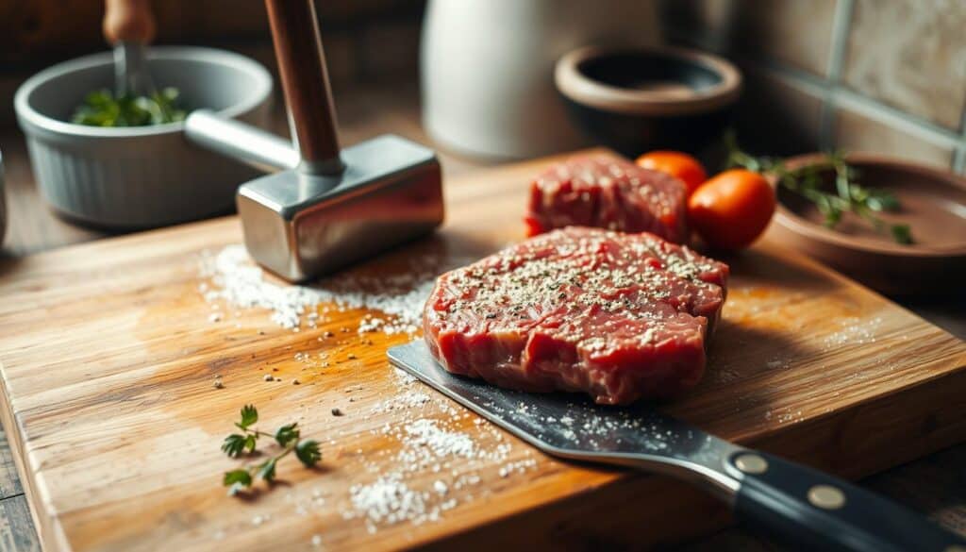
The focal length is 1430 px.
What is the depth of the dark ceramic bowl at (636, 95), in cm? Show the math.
Edges: (555, 87), (742, 87)
Real span ~ 10.0 cm
Apparent span = 742 - 555 = 187 px
Distance = focal length * real span / apparent span = 1430 * 10.0 / 187 = 76.5 cm
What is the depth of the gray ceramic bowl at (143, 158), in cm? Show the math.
Edges: (16, 121), (271, 121)
Real span ~ 12.9 cm
Apparent span = 271 - 16 = 255 px
Distance = focal length * real span / apparent span = 1430 * 12.9 / 255 = 72.3 cm
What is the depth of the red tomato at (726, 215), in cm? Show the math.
Edges: (687, 208), (776, 208)
Real span ~ 4.1 cm
Apparent span = 776 - 687 = 89 px
Distance = focal length * real span / apparent span = 1430 * 4.1 / 89 = 65.9 cm
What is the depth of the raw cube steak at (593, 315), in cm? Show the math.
Edges: (432, 286), (710, 332)
Real span ~ 11.3 cm
Apparent span = sqrt((710 - 432)**2 + (332 - 286)**2) = 282 px
Distance = focal length * real span / apparent span = 1430 * 11.3 / 282 = 57.3 cm
